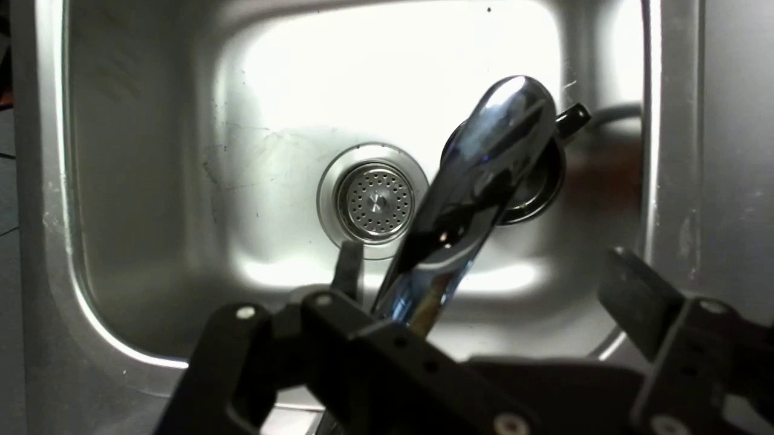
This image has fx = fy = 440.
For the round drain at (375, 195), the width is 81 millimetres.
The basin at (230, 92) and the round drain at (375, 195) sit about 195 millimetres from each other.
